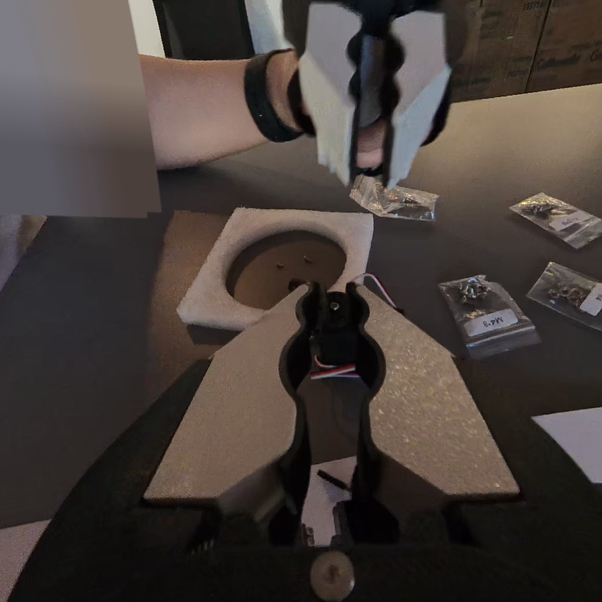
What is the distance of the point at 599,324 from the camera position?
8.07 inches

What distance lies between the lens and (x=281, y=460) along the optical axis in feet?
0.23

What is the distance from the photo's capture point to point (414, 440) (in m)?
0.07

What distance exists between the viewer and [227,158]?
1.351ft

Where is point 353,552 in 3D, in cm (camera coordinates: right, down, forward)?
(0.8, 3.6, 5.0)

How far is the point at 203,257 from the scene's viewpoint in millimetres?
307

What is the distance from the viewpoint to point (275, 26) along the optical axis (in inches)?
81.05

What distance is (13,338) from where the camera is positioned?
0.28 metres

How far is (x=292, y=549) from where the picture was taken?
0.05m

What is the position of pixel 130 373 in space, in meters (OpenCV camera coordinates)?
(-0.103, 0.047, 0.240)

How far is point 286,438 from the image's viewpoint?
0.07 meters

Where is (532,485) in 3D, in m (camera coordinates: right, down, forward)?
(0.041, 0.033, 0.059)
